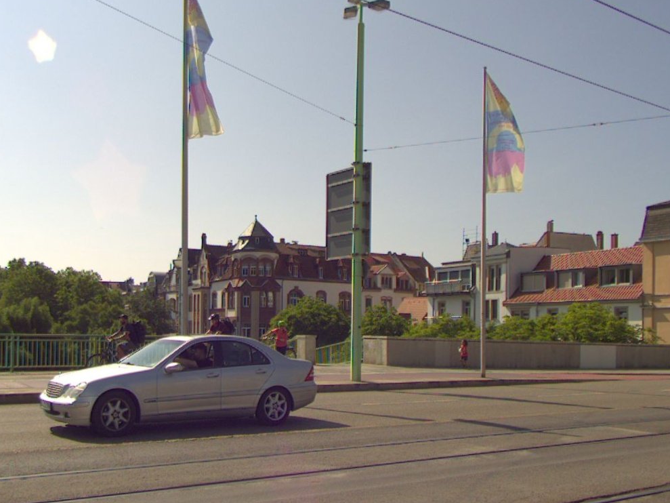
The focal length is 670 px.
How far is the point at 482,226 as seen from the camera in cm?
2344

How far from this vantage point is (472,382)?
2052 centimetres

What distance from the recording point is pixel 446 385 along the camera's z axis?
63.0 ft

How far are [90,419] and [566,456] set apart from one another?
21.6 ft

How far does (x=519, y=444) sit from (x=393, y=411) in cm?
379

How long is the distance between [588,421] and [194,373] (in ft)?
21.0

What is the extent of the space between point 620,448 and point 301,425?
3944 mm

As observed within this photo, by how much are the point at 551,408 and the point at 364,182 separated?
9209 millimetres

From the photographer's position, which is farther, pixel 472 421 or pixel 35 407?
pixel 35 407

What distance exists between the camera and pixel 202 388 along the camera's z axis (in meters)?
9.64

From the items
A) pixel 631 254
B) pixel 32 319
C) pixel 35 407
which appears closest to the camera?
pixel 35 407

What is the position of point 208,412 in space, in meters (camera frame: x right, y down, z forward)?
(-1.92, 2.34, 9.86)

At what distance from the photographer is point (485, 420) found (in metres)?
10.8

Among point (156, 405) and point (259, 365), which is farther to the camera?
point (259, 365)

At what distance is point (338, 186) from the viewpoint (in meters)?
21.0

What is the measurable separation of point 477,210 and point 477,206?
0.60 ft

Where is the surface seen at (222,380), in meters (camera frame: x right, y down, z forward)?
(-1.70, 1.87, 9.86)

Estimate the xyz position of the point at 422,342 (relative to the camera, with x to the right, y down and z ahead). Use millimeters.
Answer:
(3416, 3535, 27538)

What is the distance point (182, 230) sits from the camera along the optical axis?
16.3m

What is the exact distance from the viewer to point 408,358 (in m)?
27.0

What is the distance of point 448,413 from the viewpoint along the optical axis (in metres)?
11.2

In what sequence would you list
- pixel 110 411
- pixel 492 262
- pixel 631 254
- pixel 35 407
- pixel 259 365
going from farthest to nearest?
pixel 492 262 → pixel 631 254 → pixel 35 407 → pixel 259 365 → pixel 110 411

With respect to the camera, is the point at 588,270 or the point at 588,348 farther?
the point at 588,270
